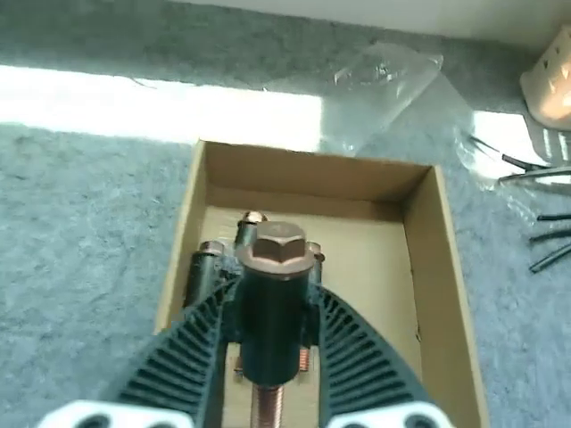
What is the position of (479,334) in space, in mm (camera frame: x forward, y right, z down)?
(258, 117, 77)

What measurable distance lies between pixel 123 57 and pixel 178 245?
0.690ft

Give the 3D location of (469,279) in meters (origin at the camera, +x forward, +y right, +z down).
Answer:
(0.276, 0.119, 0.044)

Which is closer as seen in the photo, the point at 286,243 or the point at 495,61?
the point at 286,243

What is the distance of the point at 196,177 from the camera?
0.223 metres

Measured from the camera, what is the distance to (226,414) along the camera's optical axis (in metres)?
0.212

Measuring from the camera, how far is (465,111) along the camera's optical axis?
359mm

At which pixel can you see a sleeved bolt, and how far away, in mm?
(273, 303), 109 mm

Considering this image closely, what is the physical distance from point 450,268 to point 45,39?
1.152 feet

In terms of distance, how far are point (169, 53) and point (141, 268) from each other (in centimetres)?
19.4

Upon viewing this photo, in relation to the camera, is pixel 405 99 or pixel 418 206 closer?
pixel 418 206

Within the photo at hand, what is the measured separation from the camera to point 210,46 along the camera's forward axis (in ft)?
1.153

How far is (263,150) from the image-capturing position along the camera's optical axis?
0.797 feet

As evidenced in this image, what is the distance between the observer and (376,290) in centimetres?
26.0

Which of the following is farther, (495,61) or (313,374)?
(495,61)

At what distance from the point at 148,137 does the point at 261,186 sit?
0.092 metres

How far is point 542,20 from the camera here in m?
0.403

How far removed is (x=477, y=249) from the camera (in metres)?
0.290
